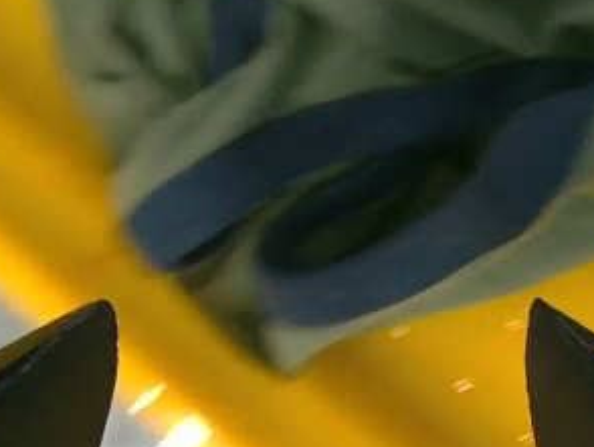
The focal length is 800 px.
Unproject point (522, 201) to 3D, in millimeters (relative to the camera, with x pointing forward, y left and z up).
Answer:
(165, -47, 5)

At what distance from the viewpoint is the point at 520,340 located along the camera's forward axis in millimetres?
242

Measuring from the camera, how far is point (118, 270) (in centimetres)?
22.8

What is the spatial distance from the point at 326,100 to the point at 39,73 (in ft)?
0.359

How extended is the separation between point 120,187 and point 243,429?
0.070 m

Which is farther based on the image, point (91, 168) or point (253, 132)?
point (91, 168)

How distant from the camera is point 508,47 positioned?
6.92 inches

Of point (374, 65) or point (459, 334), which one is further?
point (459, 334)

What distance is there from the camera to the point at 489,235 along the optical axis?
6.74 inches

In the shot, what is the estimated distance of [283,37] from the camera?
192 mm

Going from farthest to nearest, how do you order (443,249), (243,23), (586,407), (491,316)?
(491,316)
(243,23)
(443,249)
(586,407)

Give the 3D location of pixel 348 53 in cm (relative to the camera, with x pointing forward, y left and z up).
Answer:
(19.4, -1.3, 4.1)

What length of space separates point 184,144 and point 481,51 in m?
0.074

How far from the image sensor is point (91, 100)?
24.3 cm

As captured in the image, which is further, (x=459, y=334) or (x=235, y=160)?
(x=459, y=334)

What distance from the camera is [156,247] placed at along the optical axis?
7.56 inches

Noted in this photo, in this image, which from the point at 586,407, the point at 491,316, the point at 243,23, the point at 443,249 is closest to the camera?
the point at 586,407

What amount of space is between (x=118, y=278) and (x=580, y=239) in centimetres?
12.9

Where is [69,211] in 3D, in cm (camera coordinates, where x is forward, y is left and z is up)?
(23.6, 6.6, 0.4)

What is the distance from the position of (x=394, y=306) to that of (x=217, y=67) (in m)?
0.078

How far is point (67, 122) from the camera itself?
0.254 m

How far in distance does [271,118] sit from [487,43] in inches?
2.12

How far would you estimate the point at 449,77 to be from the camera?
0.188 m
